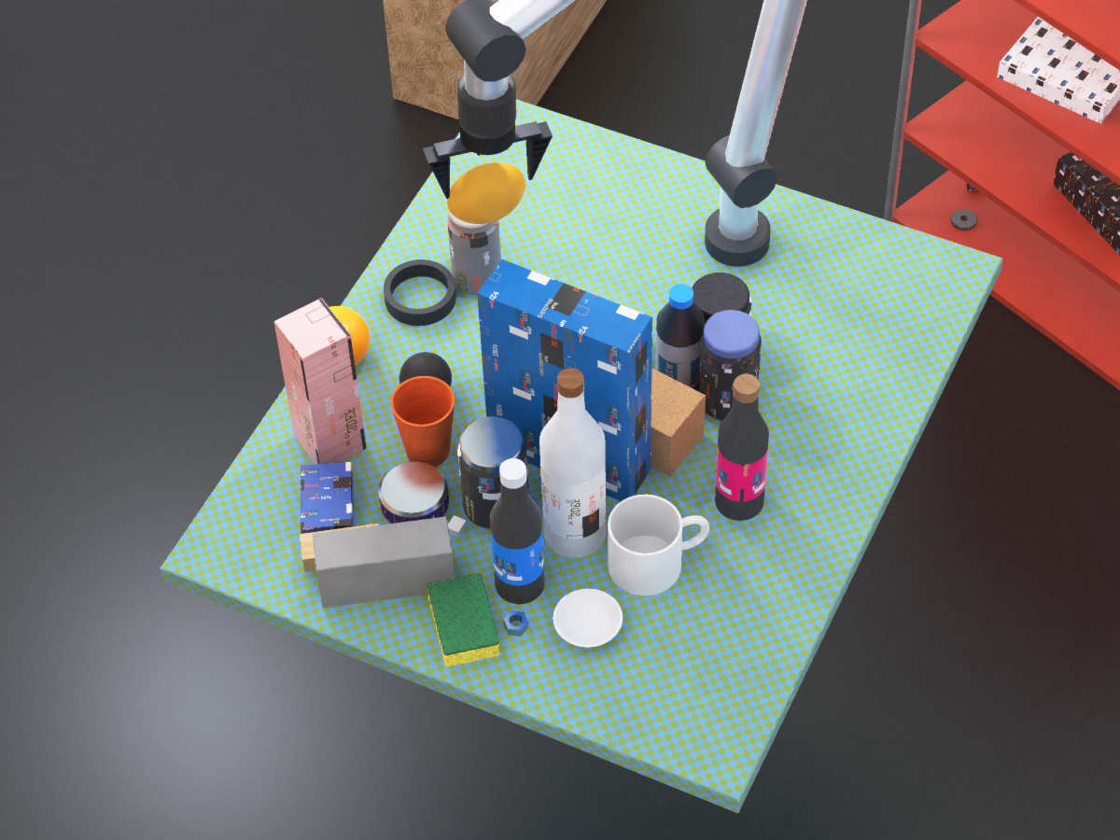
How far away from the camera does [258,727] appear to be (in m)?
3.814

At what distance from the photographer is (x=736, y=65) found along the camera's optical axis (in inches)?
183.89

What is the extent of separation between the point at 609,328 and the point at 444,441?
1.064 feet

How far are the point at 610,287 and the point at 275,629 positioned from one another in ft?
3.237

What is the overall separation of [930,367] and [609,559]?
0.517 metres

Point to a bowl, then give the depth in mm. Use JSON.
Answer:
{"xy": [587, 618], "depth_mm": 2933}

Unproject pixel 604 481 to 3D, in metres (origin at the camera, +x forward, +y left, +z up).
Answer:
(2.914, -0.052, -0.072)

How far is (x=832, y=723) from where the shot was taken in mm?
3796

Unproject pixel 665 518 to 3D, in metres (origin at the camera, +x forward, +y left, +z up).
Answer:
(2.960, -0.127, -0.118)

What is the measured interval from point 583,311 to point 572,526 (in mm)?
271

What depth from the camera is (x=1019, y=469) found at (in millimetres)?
4083

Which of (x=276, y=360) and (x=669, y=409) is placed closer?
(x=669, y=409)

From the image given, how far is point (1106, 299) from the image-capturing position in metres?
4.281

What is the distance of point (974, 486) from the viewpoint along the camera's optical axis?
4063mm

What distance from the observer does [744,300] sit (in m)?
3.094

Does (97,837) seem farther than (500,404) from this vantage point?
Yes

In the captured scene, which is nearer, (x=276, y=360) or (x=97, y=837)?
(x=97, y=837)

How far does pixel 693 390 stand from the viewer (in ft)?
9.975
